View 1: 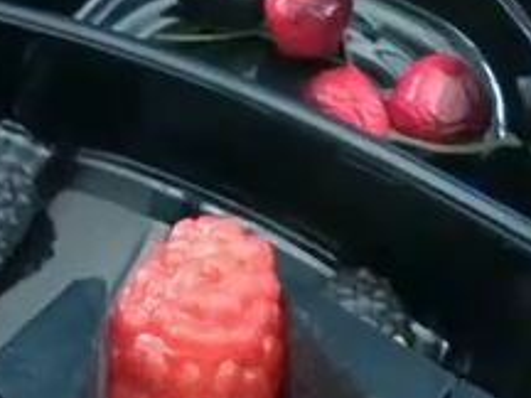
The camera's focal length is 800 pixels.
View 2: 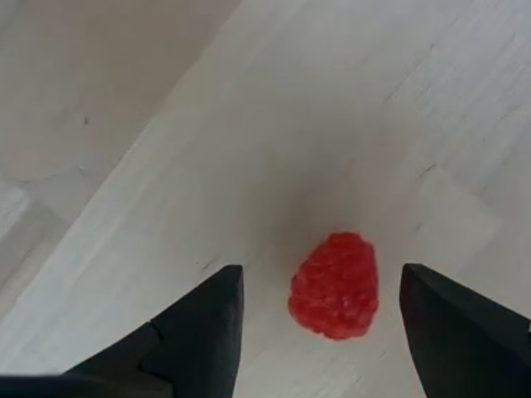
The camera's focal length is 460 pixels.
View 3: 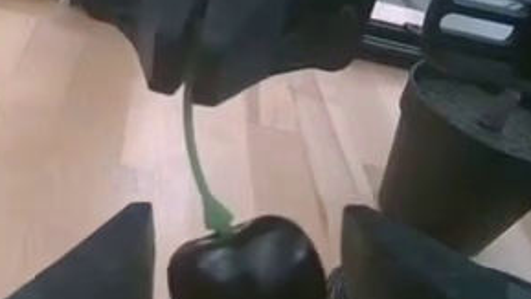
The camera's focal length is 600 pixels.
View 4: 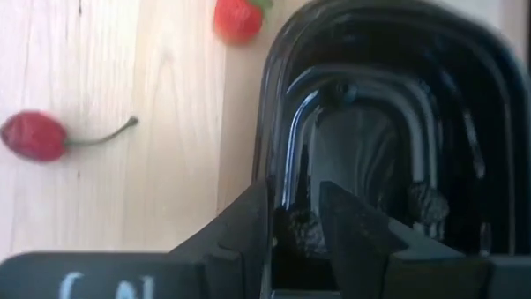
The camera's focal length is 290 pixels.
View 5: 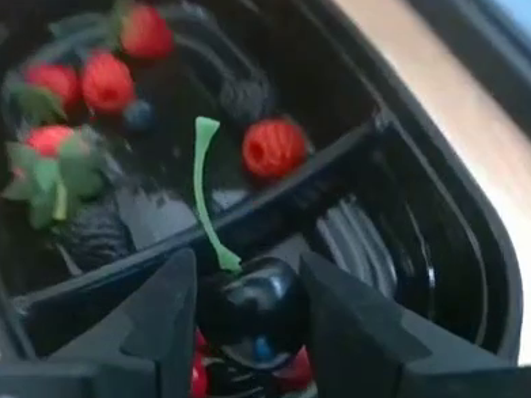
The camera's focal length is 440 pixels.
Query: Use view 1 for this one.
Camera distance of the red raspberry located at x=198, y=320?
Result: 9.5 centimetres.
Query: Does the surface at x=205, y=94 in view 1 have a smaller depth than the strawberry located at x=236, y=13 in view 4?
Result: No.
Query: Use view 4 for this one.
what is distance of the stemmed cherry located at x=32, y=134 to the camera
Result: 11.7 centimetres.
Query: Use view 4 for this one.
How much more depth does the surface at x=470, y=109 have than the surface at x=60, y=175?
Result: 4.3 centimetres.
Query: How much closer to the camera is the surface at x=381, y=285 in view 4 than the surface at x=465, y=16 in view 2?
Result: 6.2 centimetres.
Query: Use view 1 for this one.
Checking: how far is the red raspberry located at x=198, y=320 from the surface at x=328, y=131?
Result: 8.2 centimetres.
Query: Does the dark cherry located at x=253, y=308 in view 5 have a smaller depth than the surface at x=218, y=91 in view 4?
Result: Yes.
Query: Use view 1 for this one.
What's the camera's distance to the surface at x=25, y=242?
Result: 18.5 centimetres.
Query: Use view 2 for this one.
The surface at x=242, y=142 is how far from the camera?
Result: 12.9 centimetres.
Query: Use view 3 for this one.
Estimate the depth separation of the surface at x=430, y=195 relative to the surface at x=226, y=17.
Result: 30.8 centimetres.
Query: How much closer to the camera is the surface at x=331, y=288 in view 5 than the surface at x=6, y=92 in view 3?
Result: 33.7 centimetres.
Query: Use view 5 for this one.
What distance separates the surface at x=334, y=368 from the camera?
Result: 8.9 centimetres.
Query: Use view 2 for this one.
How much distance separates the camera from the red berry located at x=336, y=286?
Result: 11.6 centimetres.
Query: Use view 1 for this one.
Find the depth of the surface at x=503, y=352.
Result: 16.0 centimetres.
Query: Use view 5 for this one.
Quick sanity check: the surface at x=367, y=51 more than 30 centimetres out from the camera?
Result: No.
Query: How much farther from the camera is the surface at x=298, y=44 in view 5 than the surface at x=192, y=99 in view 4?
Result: 3.6 centimetres.
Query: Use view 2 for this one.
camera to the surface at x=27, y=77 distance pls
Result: 12.9 centimetres.
